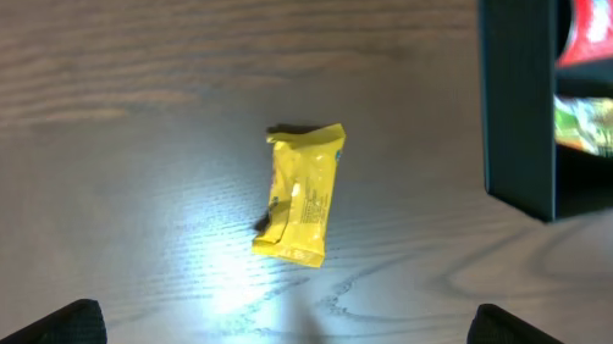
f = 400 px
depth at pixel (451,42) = 34 centimeters
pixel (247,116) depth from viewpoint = 33 centimeters
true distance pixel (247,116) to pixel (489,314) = 27 centimeters
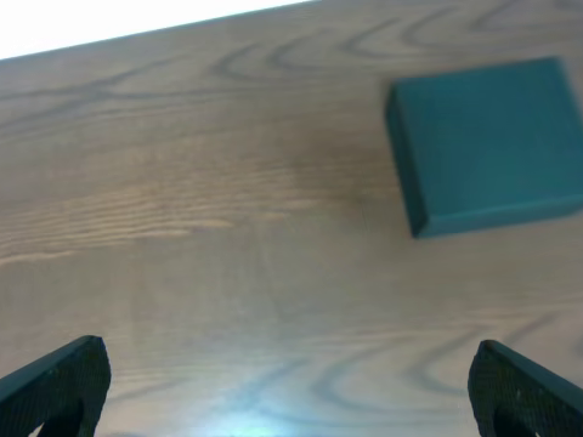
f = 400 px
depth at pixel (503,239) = 50 centimeters
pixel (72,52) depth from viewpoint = 63 centimeters
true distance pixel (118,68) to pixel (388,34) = 42 centimeters
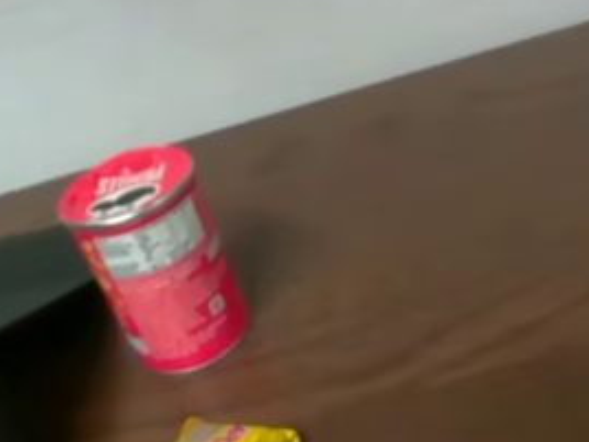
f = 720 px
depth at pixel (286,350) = 37 centimeters
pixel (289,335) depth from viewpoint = 38 centimeters
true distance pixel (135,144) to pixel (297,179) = 20 centimeters
